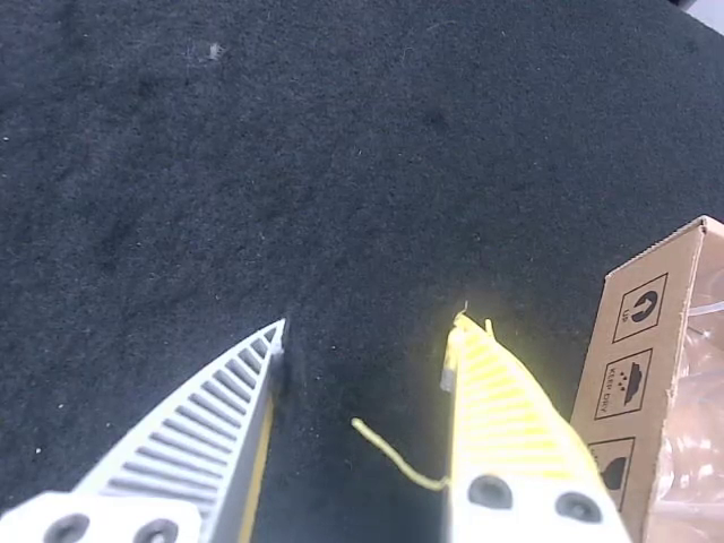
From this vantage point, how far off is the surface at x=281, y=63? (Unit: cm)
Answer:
24.0 centimeters, roughly.
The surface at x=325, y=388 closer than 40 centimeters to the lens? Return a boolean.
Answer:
True
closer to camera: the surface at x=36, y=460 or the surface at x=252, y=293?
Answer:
The surface at x=36, y=460 is closest.
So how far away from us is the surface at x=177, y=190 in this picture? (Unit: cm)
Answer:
Approximately 20.2 centimeters.
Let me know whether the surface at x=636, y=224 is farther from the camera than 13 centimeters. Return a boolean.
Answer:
True
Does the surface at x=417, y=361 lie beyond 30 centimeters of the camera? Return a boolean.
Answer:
False
